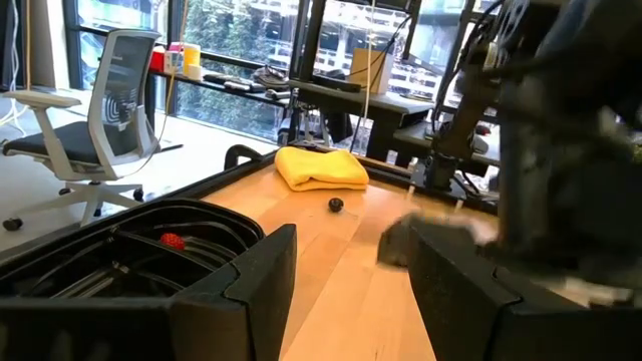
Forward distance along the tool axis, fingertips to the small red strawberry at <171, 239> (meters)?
About 0.217m along the axis.
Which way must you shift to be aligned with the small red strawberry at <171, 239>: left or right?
From what I can see, left.
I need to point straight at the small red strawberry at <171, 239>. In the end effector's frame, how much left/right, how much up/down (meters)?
Go 0.179m left and 0.124m down.
